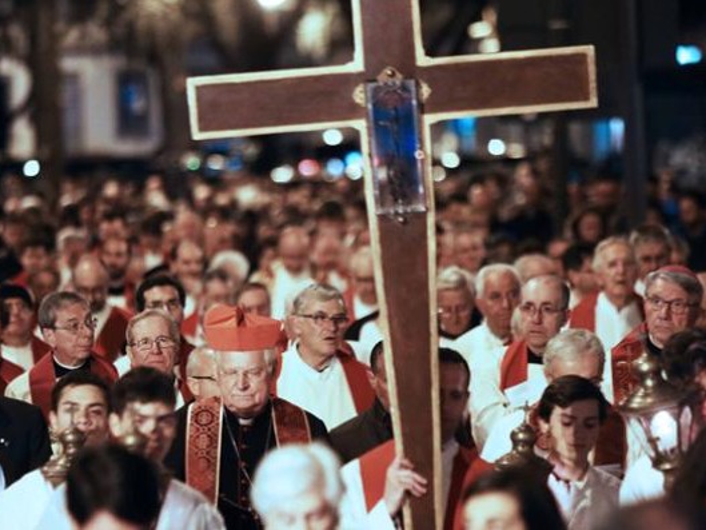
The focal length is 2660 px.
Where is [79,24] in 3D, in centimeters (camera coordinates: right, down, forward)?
(-526, -462, 5096)

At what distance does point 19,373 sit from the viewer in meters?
12.0

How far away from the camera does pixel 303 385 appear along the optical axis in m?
11.4

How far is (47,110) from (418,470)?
97.3 feet

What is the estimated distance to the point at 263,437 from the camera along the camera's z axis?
9.12 metres

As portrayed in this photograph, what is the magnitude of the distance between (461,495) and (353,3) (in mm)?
1689

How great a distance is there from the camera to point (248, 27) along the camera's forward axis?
4759 cm

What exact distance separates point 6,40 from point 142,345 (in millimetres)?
37583

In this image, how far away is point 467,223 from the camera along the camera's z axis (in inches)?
741

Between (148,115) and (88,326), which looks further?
(148,115)

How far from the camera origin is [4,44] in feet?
158

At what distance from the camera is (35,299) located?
14.4 metres

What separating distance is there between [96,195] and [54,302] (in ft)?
73.0

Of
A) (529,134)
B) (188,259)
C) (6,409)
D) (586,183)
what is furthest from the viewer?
(529,134)

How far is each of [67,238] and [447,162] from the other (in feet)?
76.1

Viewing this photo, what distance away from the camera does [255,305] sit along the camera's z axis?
12.8 meters

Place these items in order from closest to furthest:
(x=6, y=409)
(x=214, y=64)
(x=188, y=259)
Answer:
1. (x=6, y=409)
2. (x=188, y=259)
3. (x=214, y=64)

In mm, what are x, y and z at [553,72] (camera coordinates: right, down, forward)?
(616, -592, 8202)

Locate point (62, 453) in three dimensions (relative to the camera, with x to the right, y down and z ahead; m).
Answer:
(-0.87, 0.56, 7.93)

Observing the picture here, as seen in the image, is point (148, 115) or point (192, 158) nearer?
point (192, 158)

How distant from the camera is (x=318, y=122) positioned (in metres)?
8.16

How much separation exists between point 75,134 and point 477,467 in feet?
228

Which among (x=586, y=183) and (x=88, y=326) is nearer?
(x=88, y=326)
